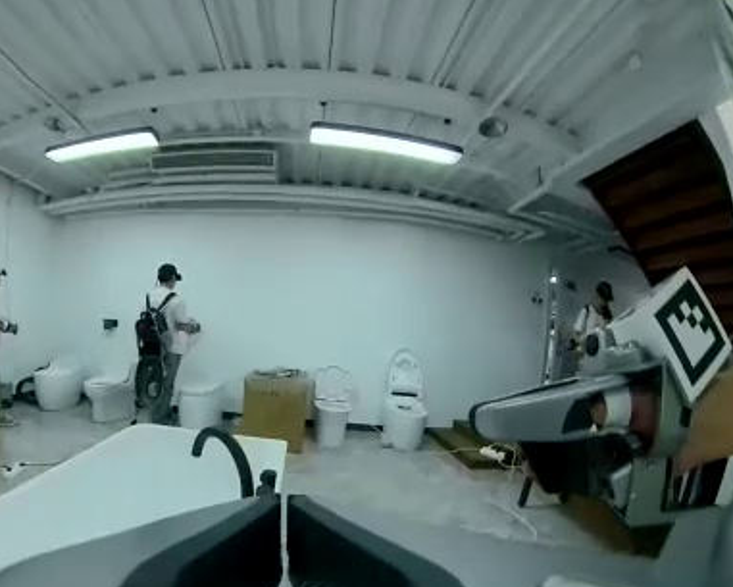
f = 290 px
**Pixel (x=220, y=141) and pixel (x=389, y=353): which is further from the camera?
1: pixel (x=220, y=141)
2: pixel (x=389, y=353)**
2

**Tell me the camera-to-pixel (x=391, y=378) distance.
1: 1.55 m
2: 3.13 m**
2

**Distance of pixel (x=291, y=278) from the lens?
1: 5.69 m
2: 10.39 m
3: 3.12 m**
3

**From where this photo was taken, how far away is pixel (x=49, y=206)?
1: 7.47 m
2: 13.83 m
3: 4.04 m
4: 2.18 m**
4

